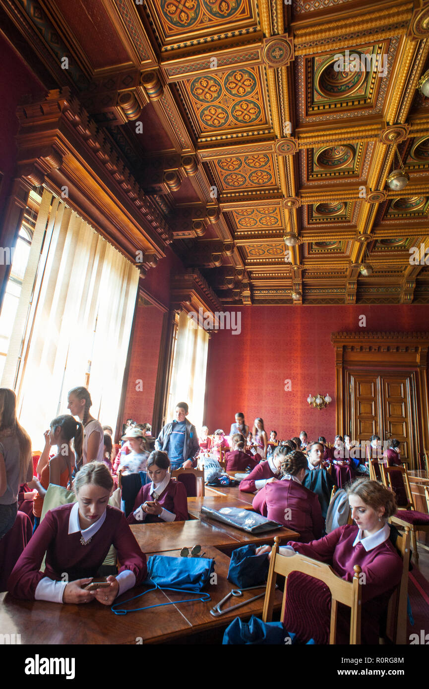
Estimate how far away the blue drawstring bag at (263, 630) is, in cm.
133.2
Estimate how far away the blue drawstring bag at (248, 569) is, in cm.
169.7
